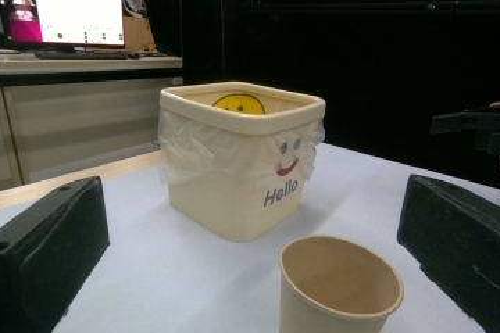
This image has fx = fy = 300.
Which has the larger depth value, the bin or the cup? Use a full sentence.
Of the bin and the cup, the one farther from the camera is the bin.
Planning a pinch grasp: is the bin narrower than the 3.7 in finger gap?
No.
